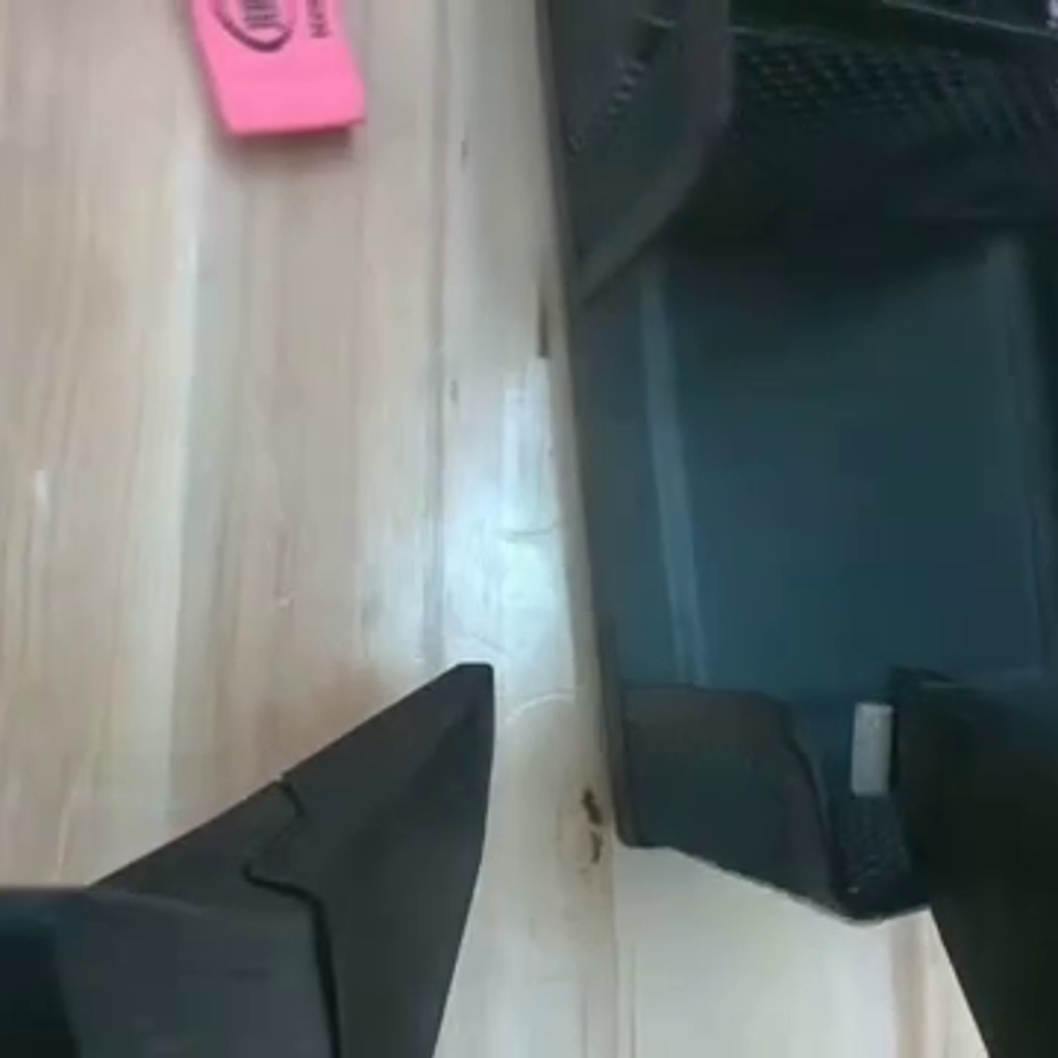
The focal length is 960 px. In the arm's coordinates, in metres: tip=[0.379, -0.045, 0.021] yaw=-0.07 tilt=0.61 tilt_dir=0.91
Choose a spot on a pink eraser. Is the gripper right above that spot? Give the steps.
Pink eraser: pixel (277, 48)
Where the gripper would land: (585, 690)
Gap right in the image ~ -0.049 m
Gap up in the image ~ 0.090 m
Image right, in the arm's axes = (cos(yaw), sin(yaw)) = (cos(-0.07), sin(-0.07)) = (0.998, -0.070)
Image up, in the arm's axes = (-sin(yaw), cos(yaw)) = (0.070, 0.998)
Move = gap right * image right + gap up * image up = -0.049 * (0.998, -0.070) + 0.090 * (0.070, 0.998) = (-0.043, 0.093) m
Target = tip + move = (0.379, -0.045) + (-0.043, 0.093) = (0.336, 0.048) m
Length of the move = sqrt((-0.043)**2 + 0.093**2) = 0.102 m
Lined up (within 0.02 m)? 0.102 >= 0.02, so no
